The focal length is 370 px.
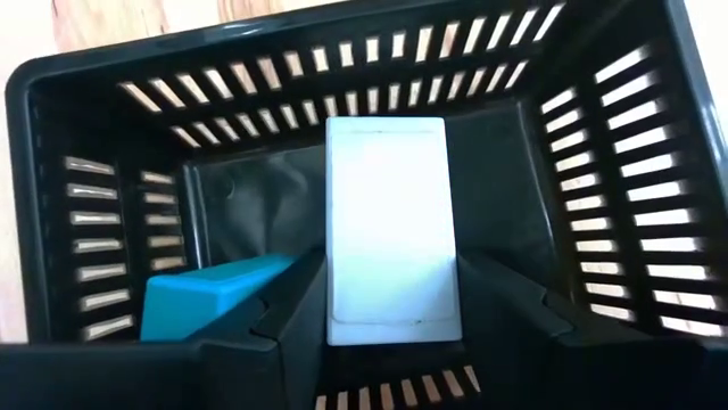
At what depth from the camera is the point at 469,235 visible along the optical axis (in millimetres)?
132

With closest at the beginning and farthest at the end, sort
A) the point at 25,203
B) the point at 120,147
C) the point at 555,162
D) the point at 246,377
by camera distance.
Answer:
the point at 246,377
the point at 25,203
the point at 120,147
the point at 555,162

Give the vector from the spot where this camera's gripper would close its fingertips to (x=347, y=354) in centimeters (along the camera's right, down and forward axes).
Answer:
(-1.6, 3.5, 2.2)

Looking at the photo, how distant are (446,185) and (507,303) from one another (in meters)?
0.05

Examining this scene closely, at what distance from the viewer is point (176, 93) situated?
0.322 ft

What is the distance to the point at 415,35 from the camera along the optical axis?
0.09m

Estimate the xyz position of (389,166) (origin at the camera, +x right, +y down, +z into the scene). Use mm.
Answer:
(8, -11, 109)

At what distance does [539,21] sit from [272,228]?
10.3cm

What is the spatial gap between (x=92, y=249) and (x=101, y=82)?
41mm

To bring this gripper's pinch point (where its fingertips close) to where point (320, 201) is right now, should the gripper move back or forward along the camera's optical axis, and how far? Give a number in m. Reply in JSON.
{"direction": "forward", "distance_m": 0.024}

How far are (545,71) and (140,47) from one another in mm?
115

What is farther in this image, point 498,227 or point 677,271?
point 498,227

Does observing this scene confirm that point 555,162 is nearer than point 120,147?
No

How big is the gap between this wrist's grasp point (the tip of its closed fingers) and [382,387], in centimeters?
4.9

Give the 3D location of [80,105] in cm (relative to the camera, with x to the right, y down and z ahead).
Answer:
(-7.0, -2.5, 9.1)

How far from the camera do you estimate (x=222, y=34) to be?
8.4 cm

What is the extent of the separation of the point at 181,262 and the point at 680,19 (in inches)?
6.02

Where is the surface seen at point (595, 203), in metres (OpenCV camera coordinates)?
(0.073, -0.001, 0.115)

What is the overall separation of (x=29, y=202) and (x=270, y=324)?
0.208 ft

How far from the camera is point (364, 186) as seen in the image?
10.8 cm

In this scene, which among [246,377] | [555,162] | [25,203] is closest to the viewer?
[246,377]

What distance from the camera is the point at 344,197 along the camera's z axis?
0.353 ft

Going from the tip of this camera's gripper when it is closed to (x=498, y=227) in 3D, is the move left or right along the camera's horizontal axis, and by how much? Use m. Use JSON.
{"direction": "right", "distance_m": 0.038}

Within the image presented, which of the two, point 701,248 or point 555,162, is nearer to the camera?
point 701,248

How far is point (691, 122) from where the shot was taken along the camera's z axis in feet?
0.27

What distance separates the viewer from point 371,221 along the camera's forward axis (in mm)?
104

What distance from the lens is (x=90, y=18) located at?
14.2 cm
